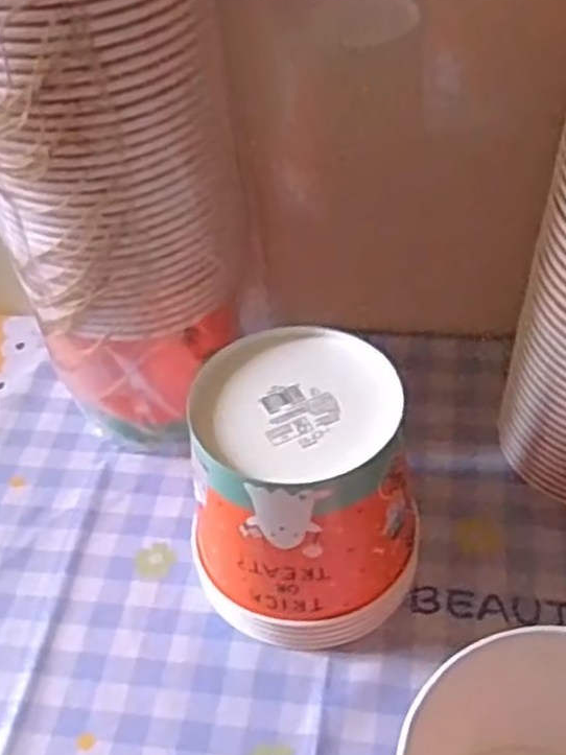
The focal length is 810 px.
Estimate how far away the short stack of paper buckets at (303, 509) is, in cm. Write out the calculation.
Endpoints: (303, 327), (303, 650)
True size: about 21.8 cm
Size in pixels = 650 - 327 = 323 px
Distance = focal length * true size / size in pixels = 810 * 21.8 / 323 = 54.7 cm
